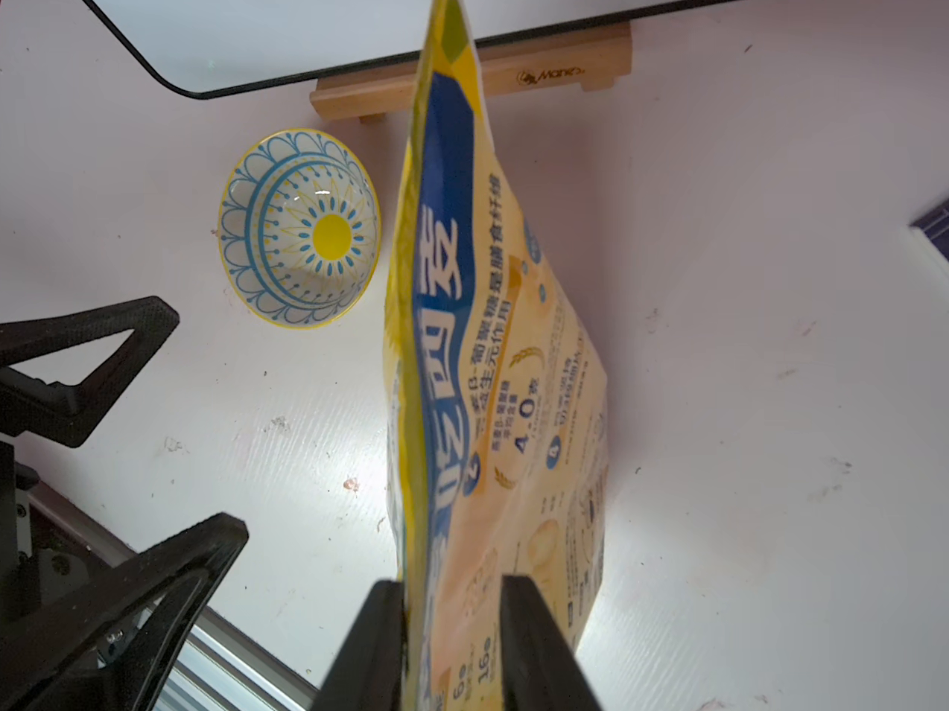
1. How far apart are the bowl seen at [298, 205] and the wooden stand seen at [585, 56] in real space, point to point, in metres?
~0.217 metres
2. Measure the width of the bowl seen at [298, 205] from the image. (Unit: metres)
~0.109 metres
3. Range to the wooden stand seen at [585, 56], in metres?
~0.271 metres
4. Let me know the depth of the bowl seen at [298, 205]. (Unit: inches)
~14.7 inches
